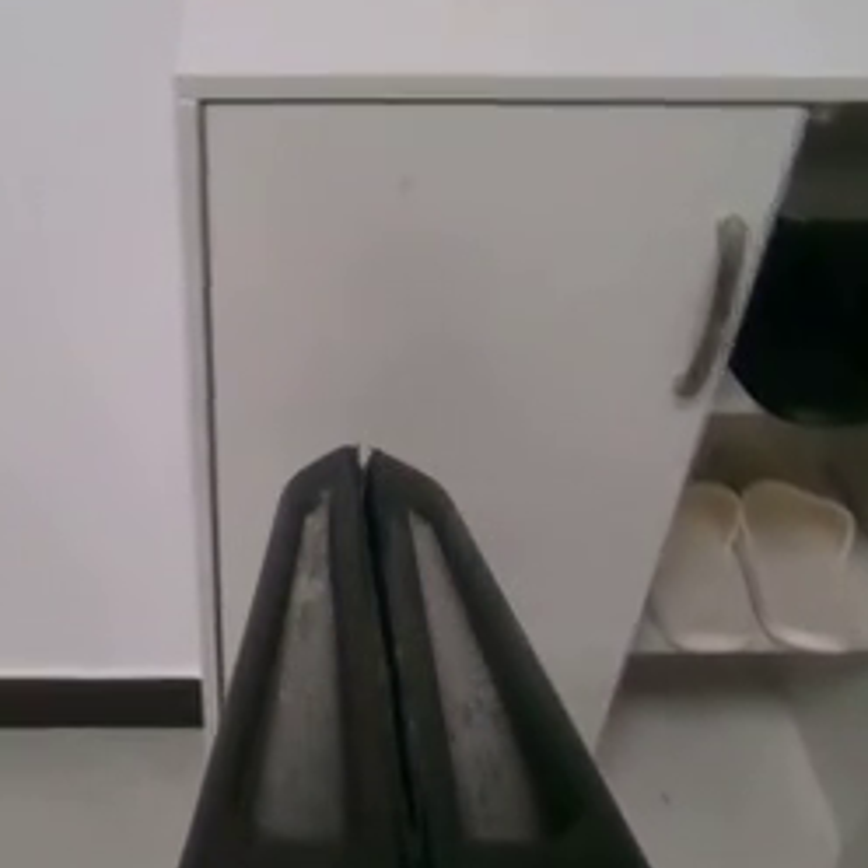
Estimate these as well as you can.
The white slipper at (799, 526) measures 84 millimetres across.
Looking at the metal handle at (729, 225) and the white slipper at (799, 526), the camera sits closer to the metal handle.
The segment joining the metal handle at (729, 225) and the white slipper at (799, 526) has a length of 471 millimetres.
